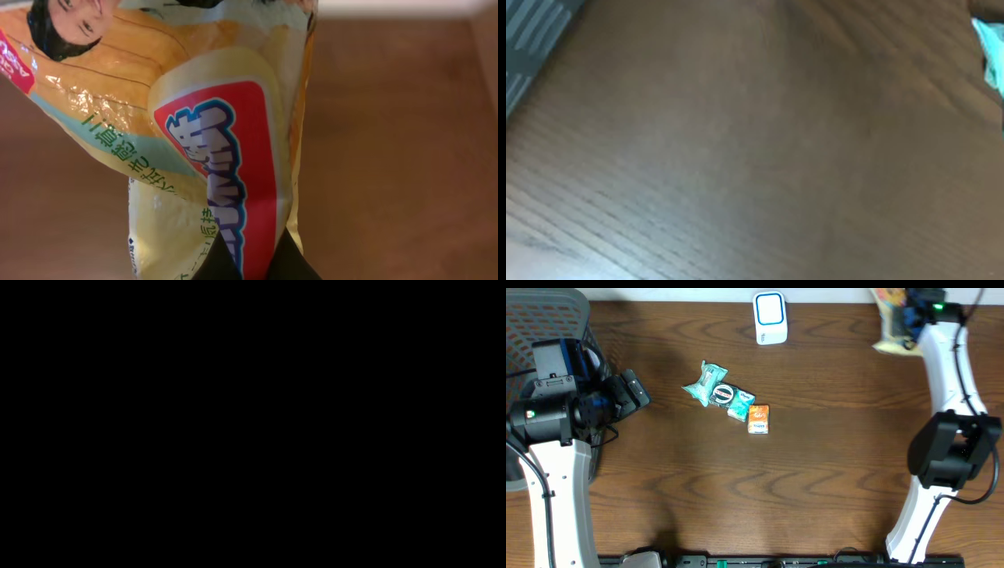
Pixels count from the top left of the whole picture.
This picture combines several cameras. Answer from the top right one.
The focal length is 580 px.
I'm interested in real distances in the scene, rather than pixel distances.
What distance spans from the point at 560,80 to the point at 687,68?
69 mm

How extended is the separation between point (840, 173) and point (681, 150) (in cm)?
9.5

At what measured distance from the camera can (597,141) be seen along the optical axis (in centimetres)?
35.2

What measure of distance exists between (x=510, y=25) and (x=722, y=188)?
144 mm

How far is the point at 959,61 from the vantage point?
0.359 meters

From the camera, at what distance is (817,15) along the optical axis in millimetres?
356

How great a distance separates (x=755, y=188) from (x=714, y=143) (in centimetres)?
3.6

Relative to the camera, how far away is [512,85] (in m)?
0.311

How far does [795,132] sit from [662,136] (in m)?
0.077

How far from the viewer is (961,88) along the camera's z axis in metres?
0.359

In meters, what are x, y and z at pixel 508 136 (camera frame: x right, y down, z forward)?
(-0.132, -0.002, 0.350)

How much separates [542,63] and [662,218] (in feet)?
0.347

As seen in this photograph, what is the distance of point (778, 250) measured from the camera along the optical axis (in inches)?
13.98

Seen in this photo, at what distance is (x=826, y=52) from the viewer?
1.169 feet

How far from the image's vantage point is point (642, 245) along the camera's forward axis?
1.157ft

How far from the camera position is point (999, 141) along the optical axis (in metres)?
0.360

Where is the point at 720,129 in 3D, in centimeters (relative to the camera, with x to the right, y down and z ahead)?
(-1.8, -0.6, 35.4)

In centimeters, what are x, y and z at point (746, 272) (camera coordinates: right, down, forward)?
(-0.4, 7.9, 35.4)
